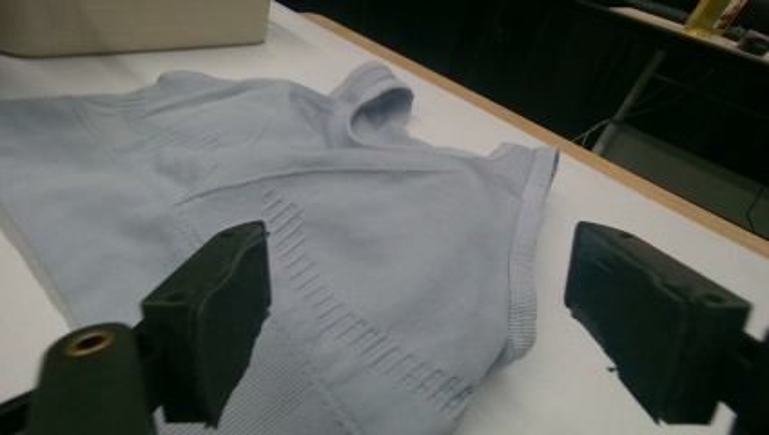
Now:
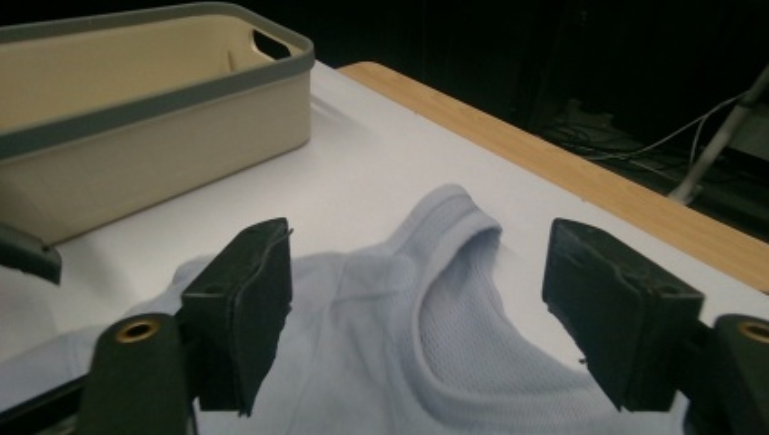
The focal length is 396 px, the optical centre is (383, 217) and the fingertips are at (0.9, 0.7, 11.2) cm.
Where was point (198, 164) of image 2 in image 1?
[173, 26]
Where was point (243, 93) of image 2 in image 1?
out of view
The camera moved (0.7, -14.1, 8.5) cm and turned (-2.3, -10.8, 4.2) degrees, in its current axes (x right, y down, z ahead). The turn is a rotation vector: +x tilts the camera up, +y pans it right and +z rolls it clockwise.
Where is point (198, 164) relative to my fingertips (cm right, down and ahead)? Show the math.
Match in image 1: (173, 26)
Lens distortion: small
With the camera's turn undone = (173, 26) rotated by (2.3, 10.8, -4.2) degrees = (245, 35)
Disparity in y = 35 - 164 = -129 px
Pixels from centre = 35 - 217 = -182 px
Depth = (focal length * move down - pixels from centre * move ahead) / disparity = (396 * (-14.1) - (-182) * 8.5) / (-129) = (-5583.6 - (-1547)) / (-129) = -4036.6 / (-129) = 31.3 cm
Right of the camera = (x - centre x) * depth / focal length = (198 - 383) * 31.3 / 396 = -14.6 cm
Down from the camera = (y - centre y) * depth / focal length = (164 - 217) * 31.3 / 396 = -4.2 cm
From the fingertips = (right, down, depth) - fingertips = (-14.6, -4.2, 31.3) - (0.9, 0.7, 11.2) = (-15.5, -4.9, 20.1) cm
Would closing now pinch that exact spot? no
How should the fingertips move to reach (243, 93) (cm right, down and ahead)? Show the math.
Match in image 1: out of view, so can't triangulate
Depth ~ 29.8 cm
Right of the camera = (x - centre x) * depth / focal length = (243 - 383) * 29.8 / 396 = -10.5 cm
Down from the camera = (y - centre y) * depth / focal length = (93 - 217) * 29.8 / 396 = -9.3 cm
From the fingertips = (right, down, depth) - fingertips = (-10.5, -9.3, 29.8) - (0.9, 0.7, 11.2) = (-11.4, -10.0, 18.6) cm
Would closing now pinch that exact spot? no
